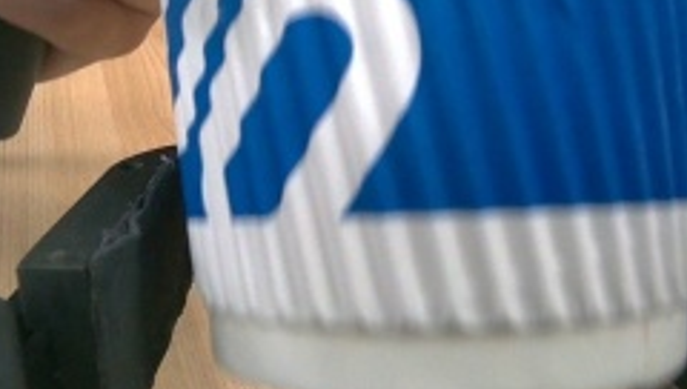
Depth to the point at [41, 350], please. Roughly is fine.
roughly 3 inches
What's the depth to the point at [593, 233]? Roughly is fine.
roughly 2 inches
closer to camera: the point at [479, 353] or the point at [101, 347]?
the point at [479, 353]
